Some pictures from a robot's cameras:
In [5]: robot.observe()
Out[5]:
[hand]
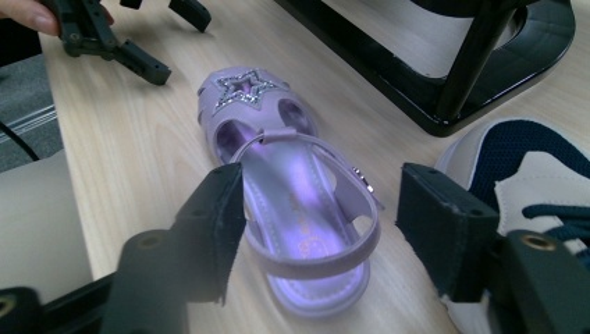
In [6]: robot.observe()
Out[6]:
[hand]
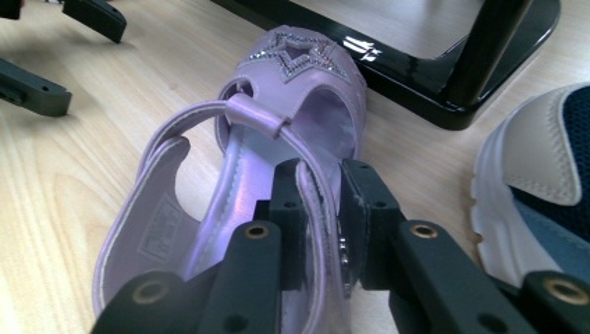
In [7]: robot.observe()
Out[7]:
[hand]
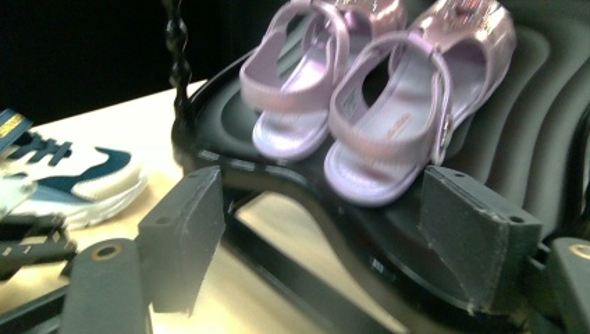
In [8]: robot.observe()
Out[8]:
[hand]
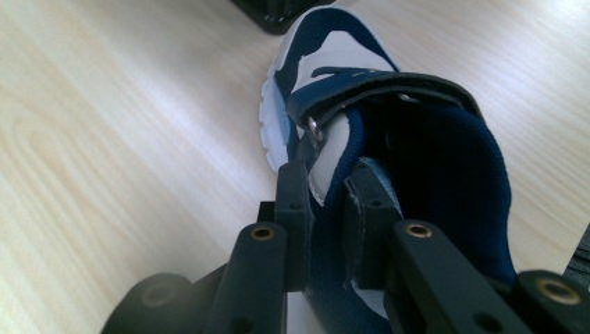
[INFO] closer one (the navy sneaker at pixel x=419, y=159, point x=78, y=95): The navy sneaker at pixel x=419, y=159
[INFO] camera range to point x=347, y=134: 9 centimeters
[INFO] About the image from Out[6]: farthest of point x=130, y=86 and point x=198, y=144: Point x=130, y=86
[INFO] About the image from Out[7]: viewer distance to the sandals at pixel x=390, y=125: 20 centimeters
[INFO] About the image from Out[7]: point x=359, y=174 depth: 18 centimeters
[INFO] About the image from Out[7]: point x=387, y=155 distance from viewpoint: 15 centimeters
